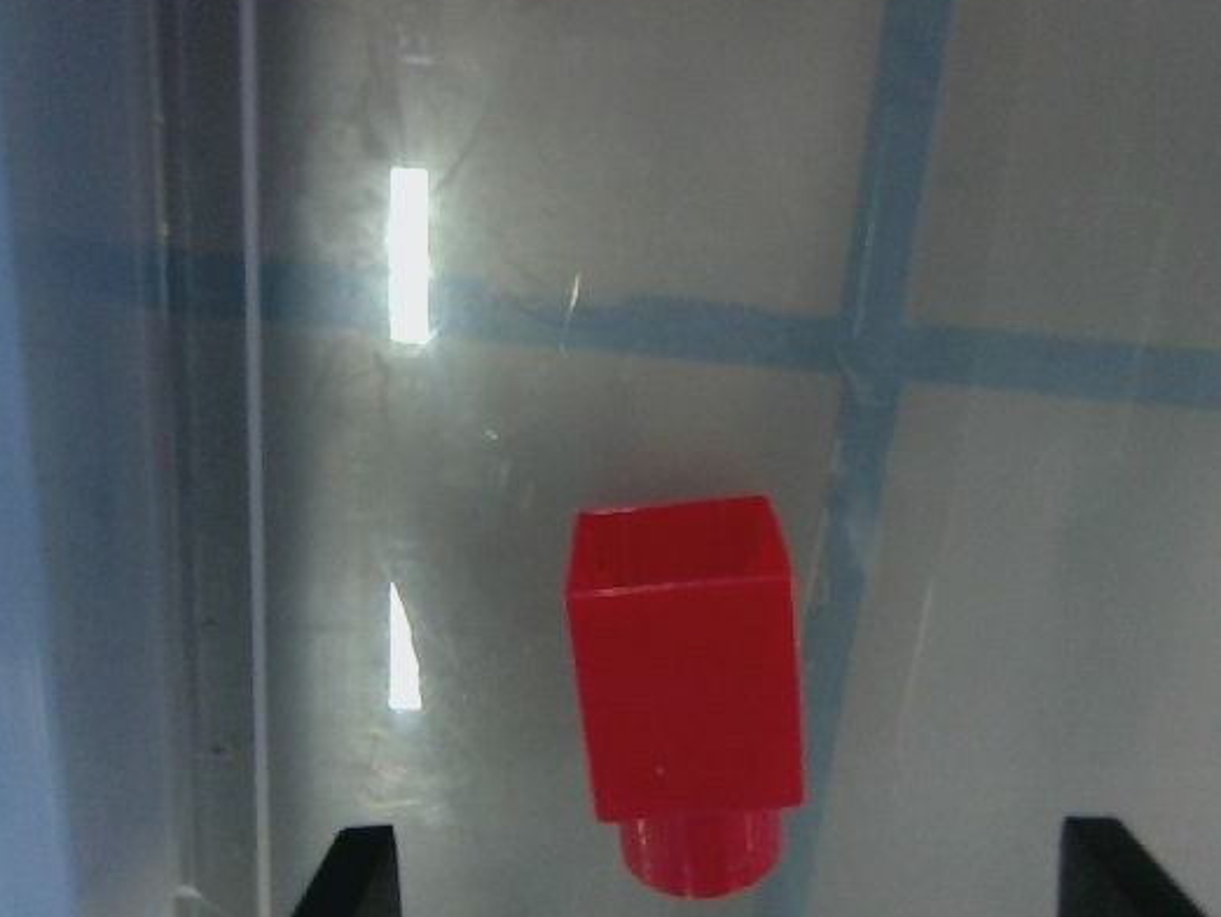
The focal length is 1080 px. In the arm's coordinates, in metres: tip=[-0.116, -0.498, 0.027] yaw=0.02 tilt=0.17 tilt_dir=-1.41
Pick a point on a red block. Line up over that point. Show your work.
Red block: pixel (684, 698)
Spot straight below the gripper: (722, 844)
Offset right in the image ~ -0.005 m
Offset up in the image ~ 0.027 m
Image right, in the arm's axes = (cos(yaw), sin(yaw)) = (cos(0.02), sin(0.02)) = (1.000, 0.020)
Image up, in the arm's axes = (-sin(yaw), cos(yaw)) = (-0.020, 1.000)
Move = offset right * image right + offset up * image up = -0.005 * (1.000, 0.020) + 0.027 * (-0.020, 1.000) = (-0.006, 0.027) m
New position = tip + move = (-0.116, -0.498) + (-0.006, 0.027) = (-0.122, -0.471) m
Length of the move = sqrt((-0.006)**2 + 0.027**2) = 0.028 m
Lined up to begin with (within 0.02 m)? 0.028 >= 0.02, so no
